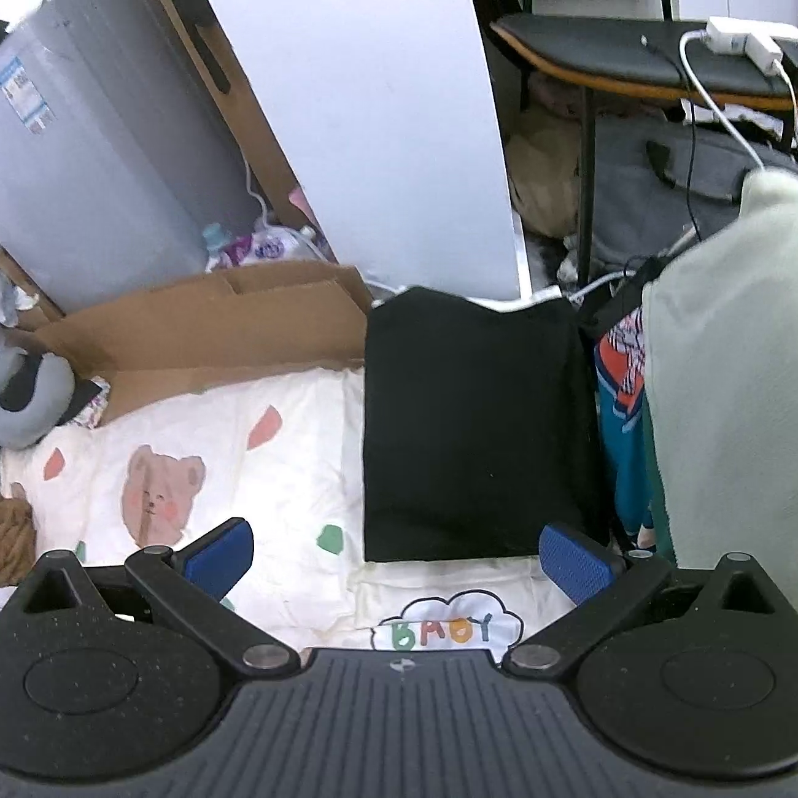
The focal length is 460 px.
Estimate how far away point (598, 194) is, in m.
0.610
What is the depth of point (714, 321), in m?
0.216
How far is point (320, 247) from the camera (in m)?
0.622
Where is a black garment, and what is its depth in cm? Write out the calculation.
Pixel: (482, 441)
Edge pixels: (365, 425), (596, 422)
Apparent size = √((596 - 365)² + (425 - 422)²) = 231 px
Actual size ≈ 26.8 cm
Distance from the camera = focal length × actual size / apparent size = 460 × 26.8 / 231 = 53.4 cm
